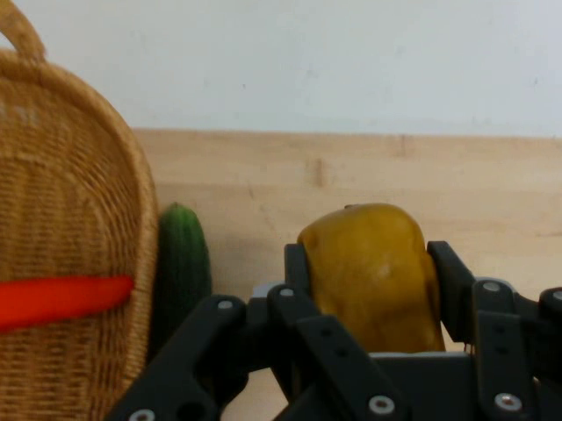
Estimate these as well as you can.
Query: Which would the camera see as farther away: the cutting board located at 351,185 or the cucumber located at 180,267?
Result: The cutting board
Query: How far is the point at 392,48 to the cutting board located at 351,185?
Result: 13.1 centimeters
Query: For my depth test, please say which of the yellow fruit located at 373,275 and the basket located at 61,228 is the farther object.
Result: The basket
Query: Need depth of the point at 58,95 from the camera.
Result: 34.5 centimeters
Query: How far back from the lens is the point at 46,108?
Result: 36.3 centimeters
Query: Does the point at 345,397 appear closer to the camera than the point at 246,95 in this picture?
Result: Yes
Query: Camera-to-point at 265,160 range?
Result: 39.6 centimeters
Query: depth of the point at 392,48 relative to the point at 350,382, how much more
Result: 34.1 centimeters
